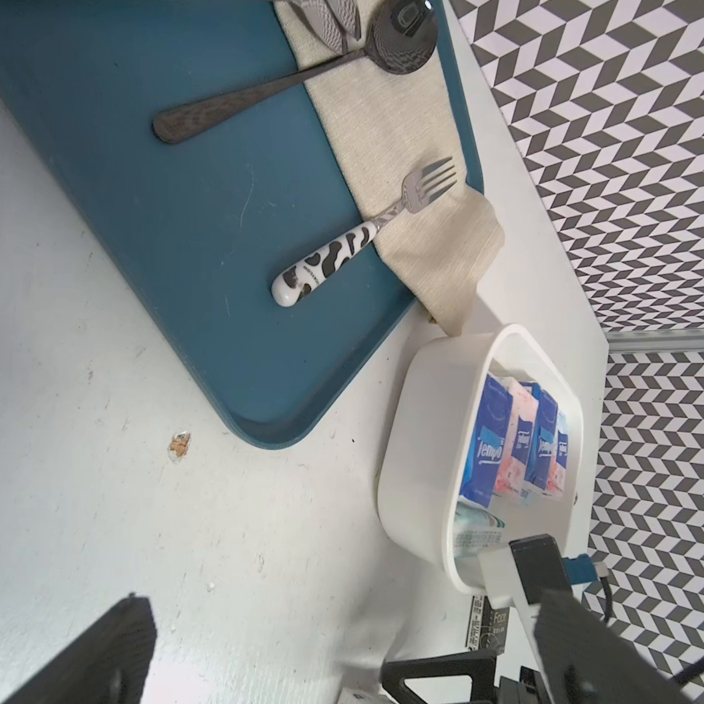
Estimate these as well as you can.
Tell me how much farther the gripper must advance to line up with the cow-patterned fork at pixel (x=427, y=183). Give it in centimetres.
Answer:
25.9 cm
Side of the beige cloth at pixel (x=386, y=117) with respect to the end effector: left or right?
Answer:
right
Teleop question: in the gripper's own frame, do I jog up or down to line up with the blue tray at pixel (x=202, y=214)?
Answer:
up
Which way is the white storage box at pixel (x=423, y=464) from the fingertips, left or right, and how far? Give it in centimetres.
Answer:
6.8 cm to the right
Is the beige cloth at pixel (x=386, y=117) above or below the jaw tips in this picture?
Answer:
above
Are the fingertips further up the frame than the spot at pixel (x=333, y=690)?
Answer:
yes
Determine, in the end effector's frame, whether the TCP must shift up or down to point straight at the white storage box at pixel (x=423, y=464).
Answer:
down
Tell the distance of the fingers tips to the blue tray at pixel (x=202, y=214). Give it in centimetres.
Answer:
15.9 cm
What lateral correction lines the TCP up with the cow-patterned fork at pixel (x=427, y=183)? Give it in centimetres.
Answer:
8.0 cm to the right
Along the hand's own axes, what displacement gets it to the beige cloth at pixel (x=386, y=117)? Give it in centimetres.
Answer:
4.5 cm to the right, 10.2 cm up, 24.7 cm forward
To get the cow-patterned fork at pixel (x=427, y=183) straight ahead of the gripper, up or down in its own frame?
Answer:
up
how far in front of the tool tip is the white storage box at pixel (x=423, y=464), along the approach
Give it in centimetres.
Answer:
14.9 cm
